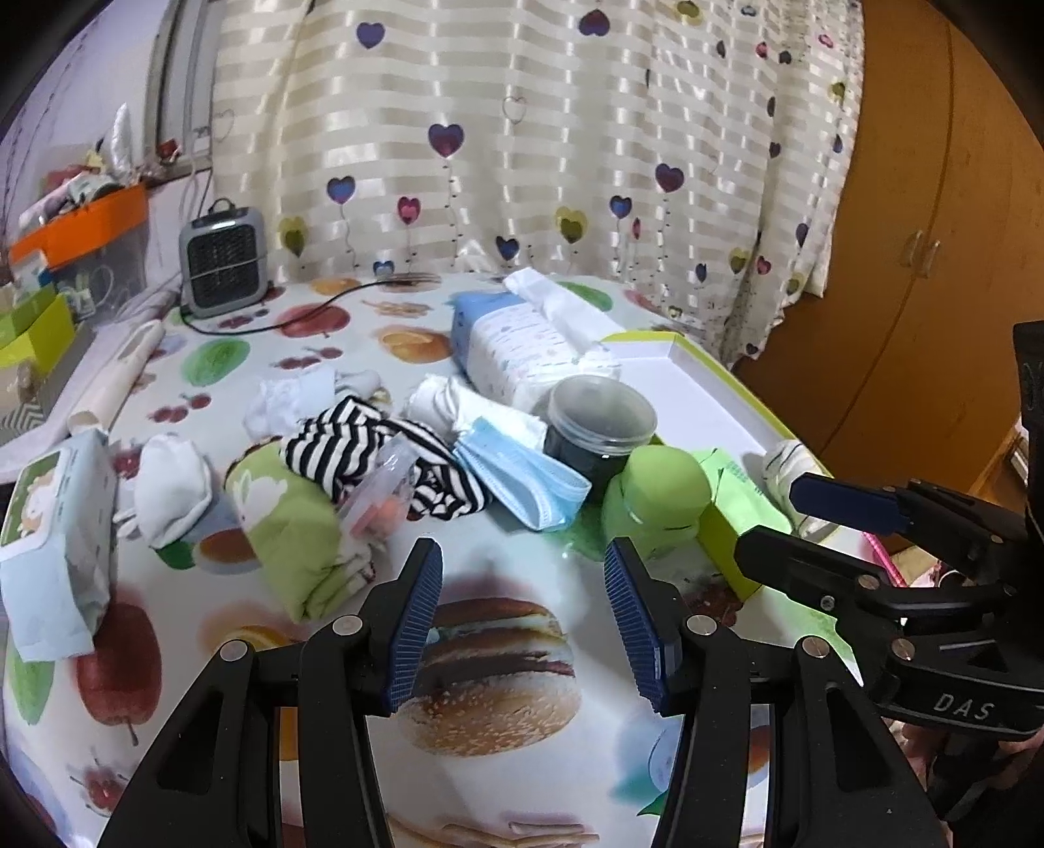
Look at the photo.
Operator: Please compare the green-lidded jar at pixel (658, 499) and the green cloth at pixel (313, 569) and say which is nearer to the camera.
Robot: green cloth
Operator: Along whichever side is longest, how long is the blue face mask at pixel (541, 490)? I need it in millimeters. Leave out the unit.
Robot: 84
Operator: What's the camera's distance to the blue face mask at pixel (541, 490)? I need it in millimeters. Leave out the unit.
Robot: 208
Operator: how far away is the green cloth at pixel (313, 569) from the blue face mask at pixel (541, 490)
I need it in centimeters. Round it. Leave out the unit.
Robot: 12
